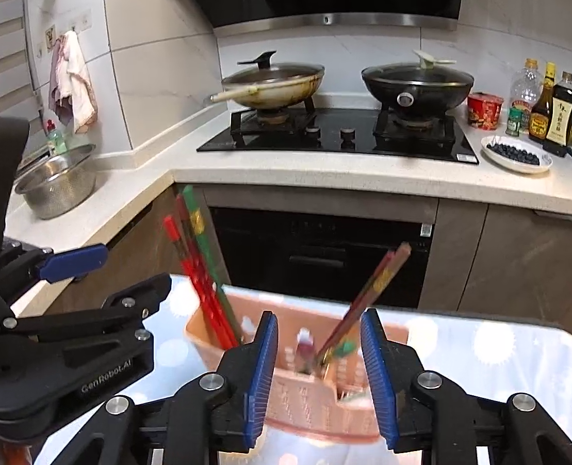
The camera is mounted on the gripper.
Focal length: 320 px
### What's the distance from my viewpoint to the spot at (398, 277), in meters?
0.814

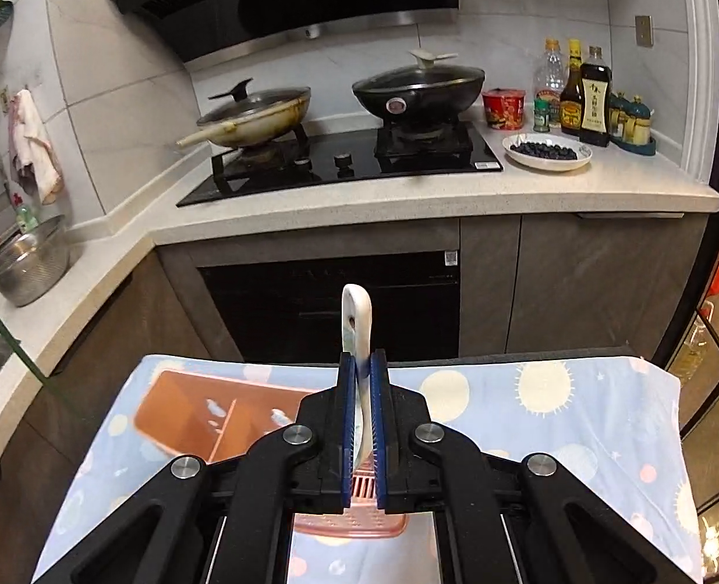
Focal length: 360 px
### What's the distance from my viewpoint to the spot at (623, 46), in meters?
0.687

